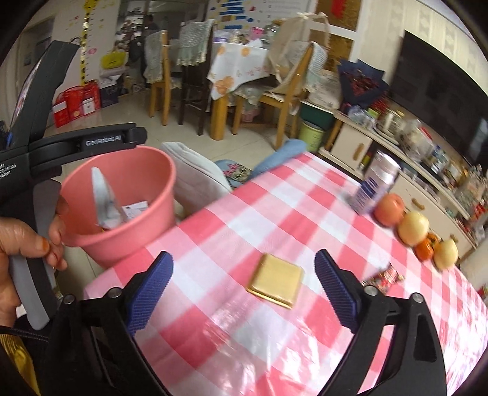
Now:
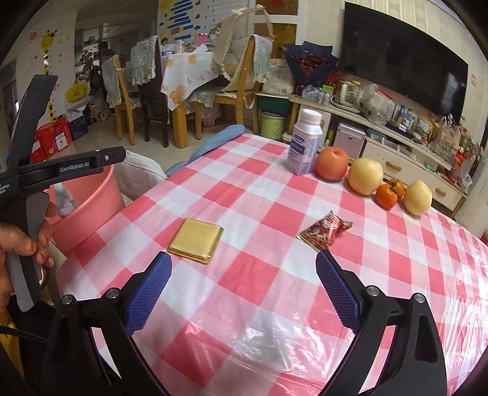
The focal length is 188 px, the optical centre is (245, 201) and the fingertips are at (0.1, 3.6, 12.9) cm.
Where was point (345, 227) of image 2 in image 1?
[398, 280]
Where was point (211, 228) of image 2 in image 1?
[294, 269]
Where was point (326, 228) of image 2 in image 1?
[386, 280]
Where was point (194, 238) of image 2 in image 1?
[279, 281]
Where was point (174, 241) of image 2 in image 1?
[257, 280]
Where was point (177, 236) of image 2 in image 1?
[259, 276]
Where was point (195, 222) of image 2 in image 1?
[277, 260]
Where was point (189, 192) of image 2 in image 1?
[263, 217]
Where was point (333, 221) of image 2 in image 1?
[392, 274]
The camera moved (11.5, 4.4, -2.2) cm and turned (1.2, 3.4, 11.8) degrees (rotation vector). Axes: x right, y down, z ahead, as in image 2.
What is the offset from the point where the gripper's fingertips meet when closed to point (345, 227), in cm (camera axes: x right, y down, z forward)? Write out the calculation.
Same point in image 1: (398, 280)
Lens distortion: too large to triangulate
Estimated depth: about 24.7 cm
Right of the camera: about 14.6 cm
Down from the camera: about 3.7 cm
From the fingertips = (right, down, depth) - fingertips = (14.6, 3.7, 24.7) - (0.1, 3.6, 12.9) = (14.5, 0.1, 11.8) cm
Between the fingers? no
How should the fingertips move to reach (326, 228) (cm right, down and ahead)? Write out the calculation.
Same point in image 1: (386, 280)
Lens distortion: too large to triangulate
Estimated depth: about 24.4 cm
Right of the camera: about 11.3 cm
Down from the camera: about 3.7 cm
From the fingertips = (right, down, depth) - fingertips = (11.3, 3.7, 24.4) - (0.1, 3.6, 12.9) = (11.2, 0.1, 11.5) cm
Between the fingers? no
